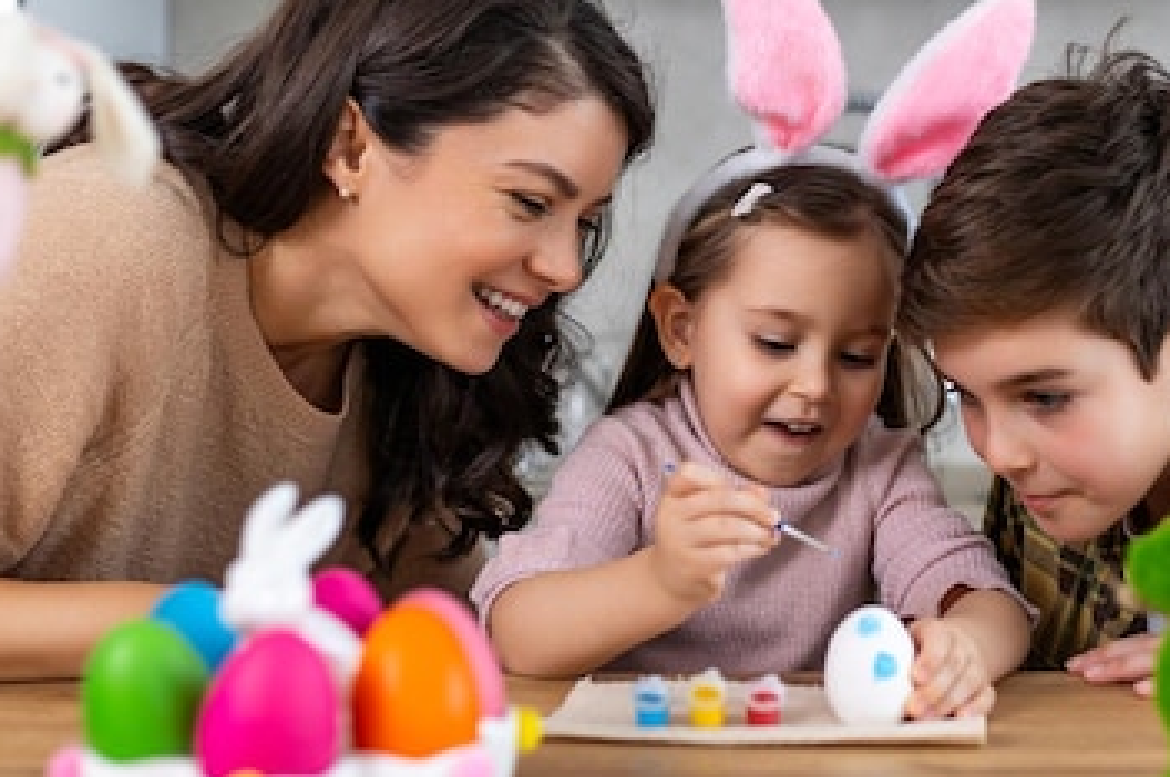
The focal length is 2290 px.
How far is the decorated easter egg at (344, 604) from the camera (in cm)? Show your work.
Edge pixels: (315, 571), (377, 617)
Actual span ≈ 3.2 cm
Apparent span = √((377 − 315)² + (617 − 571)²) = 77 px
Depth = focal length × actual span ÷ apparent span = 2290 × 3.2 ÷ 77 = 95.2 cm
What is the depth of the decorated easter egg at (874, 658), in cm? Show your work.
Edge pixels: (868, 605), (868, 726)
Actual span ≈ 6.2 cm
Apparent span = 726 − 605 = 121 px
Depth = focal length × actual span ÷ apparent span = 2290 × 6.2 ÷ 121 = 117.3 cm
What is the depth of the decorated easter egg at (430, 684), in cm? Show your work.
Edge pixels: (428, 589), (428, 757)
Actual span ≈ 6.3 cm
Apparent span = 757 − 589 = 168 px
Depth = focal length × actual span ÷ apparent span = 2290 × 6.3 ÷ 168 = 85.9 cm
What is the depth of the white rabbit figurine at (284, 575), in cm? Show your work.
Edge pixels: (342, 499), (344, 691)
Actual span ≈ 7.2 cm
Apparent span = √((344 − 342)² + (691 − 499)²) = 192 px
Depth = focal length × actual span ÷ apparent span = 2290 × 7.2 ÷ 192 = 85.9 cm
